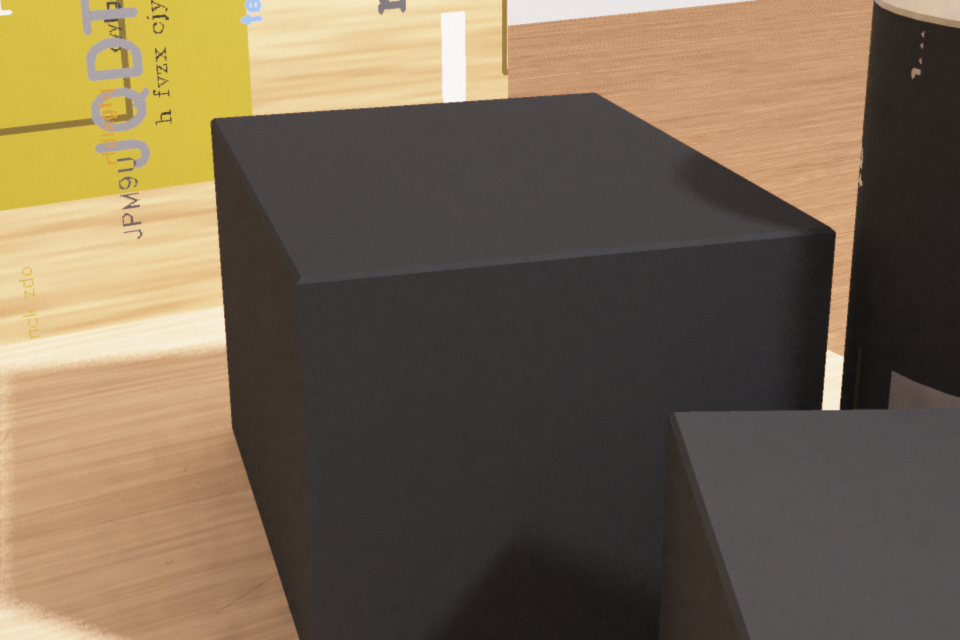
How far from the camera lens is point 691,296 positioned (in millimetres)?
235

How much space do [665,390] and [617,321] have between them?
15 millimetres

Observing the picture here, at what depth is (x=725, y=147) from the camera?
3.50 metres

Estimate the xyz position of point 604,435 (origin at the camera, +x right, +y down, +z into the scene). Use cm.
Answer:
(2.0, 1.8, 23.9)

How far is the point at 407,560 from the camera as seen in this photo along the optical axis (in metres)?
0.24

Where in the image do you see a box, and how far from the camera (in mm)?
[493, 353], 229 mm

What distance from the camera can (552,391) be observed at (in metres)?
0.23

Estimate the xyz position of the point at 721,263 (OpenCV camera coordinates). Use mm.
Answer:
(38, -9, 235)

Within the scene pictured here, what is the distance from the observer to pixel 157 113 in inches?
18.33

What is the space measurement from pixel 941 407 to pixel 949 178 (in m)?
0.04

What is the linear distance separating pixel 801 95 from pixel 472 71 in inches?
143.99

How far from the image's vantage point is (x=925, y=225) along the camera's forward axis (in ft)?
0.76

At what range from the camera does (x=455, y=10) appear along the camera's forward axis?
507mm

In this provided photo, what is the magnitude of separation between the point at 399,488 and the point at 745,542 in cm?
6.7

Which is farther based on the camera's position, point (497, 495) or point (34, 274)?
point (34, 274)

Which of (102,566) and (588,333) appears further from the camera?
(102,566)

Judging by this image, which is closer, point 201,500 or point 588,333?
point 588,333

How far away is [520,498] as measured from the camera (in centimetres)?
23.9
